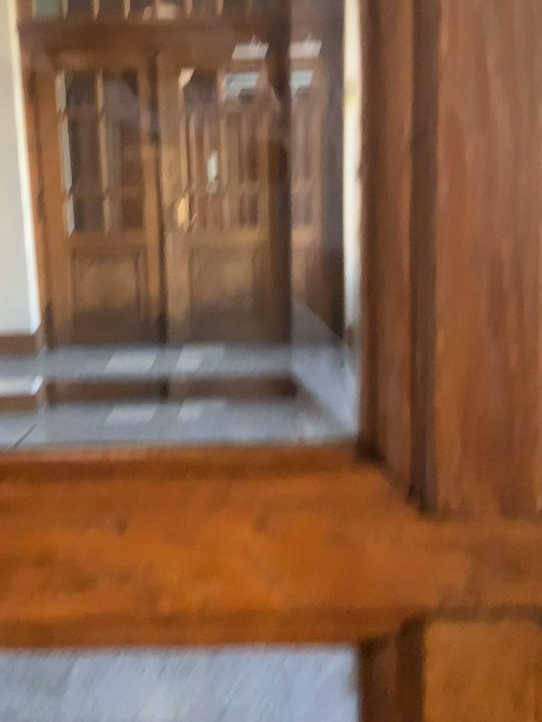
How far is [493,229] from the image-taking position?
0.25m

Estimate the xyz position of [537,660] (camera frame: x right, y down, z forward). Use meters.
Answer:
(0.08, 0.09, 0.27)

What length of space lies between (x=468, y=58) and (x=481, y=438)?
0.11 m

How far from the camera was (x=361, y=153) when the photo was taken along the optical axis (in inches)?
10.0

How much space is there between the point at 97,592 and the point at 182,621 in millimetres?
27

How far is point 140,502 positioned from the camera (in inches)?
10.9

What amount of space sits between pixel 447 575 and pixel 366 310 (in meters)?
0.08

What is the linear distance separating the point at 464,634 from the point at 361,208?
13 cm

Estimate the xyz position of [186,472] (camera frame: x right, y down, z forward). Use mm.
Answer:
(-26, 34, 275)

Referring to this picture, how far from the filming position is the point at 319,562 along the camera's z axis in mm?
270

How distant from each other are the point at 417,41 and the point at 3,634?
0.21 m

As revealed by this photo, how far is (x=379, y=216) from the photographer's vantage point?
258mm

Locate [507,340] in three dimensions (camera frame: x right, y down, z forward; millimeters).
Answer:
(66, -6, 255)

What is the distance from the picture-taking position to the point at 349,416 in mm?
317

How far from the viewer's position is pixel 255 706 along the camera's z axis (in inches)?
97.3

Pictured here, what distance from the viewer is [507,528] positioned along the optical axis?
27 centimetres

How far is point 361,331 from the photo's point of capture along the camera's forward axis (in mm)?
270
